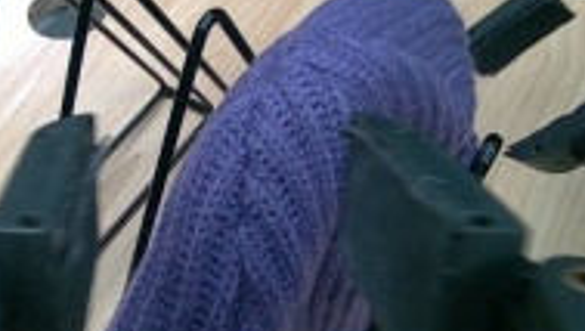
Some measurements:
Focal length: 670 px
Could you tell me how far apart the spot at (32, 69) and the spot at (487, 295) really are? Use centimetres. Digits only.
33.3
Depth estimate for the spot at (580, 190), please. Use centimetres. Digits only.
35.0
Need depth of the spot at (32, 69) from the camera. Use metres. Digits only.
0.358
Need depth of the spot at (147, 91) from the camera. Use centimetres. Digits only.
35.7
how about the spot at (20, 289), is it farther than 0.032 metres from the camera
yes
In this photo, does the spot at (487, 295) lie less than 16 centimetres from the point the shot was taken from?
yes
